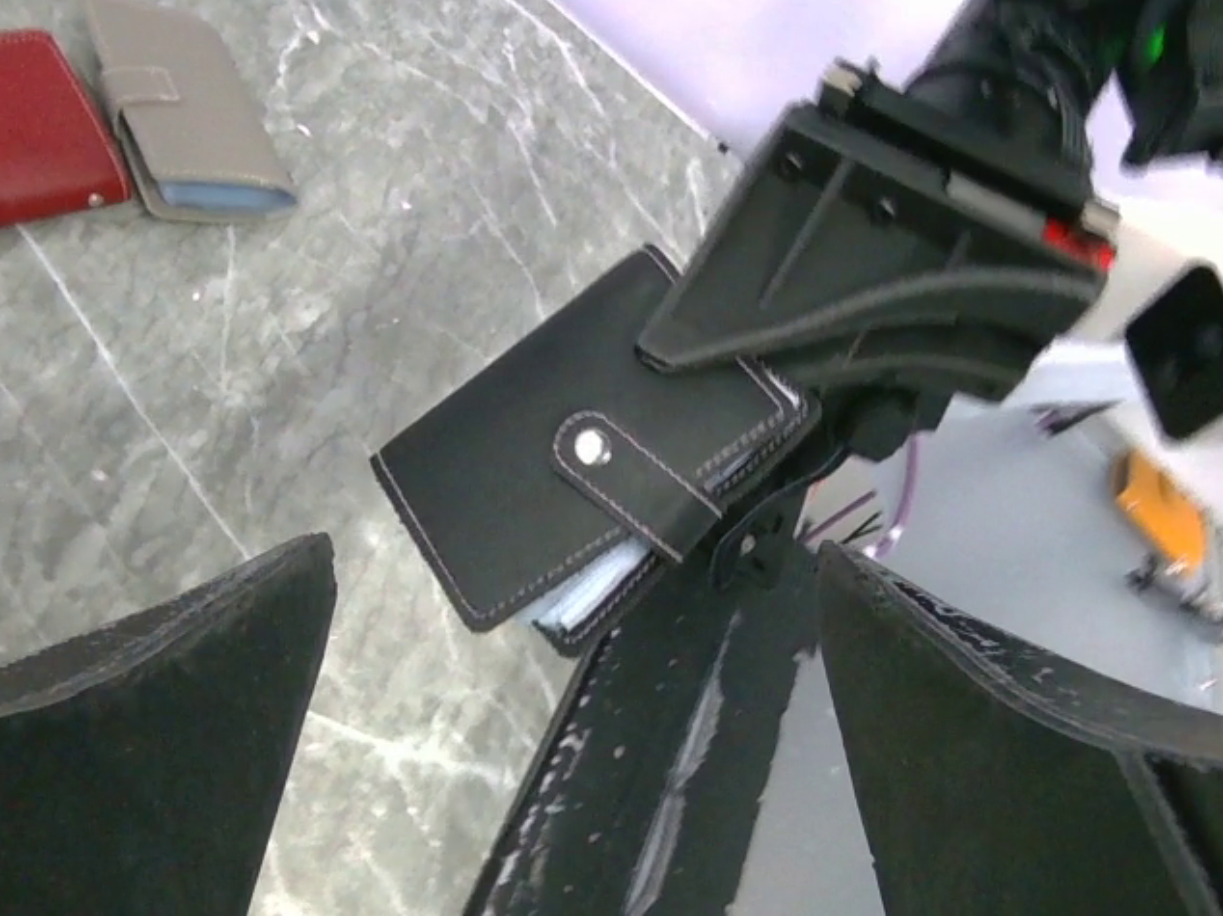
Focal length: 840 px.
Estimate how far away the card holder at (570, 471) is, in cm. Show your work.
Actual size ≈ 8.8 cm
Edge pixels: (440, 581), (695, 372)
Size in pixels = √((695 - 440)² + (581 - 372)²) = 330 px
Depth = focal length · actual size / size in pixels = 840 · 8.8 / 330 = 22.4 cm
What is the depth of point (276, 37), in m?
0.476
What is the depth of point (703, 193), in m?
0.627
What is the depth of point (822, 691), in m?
0.486
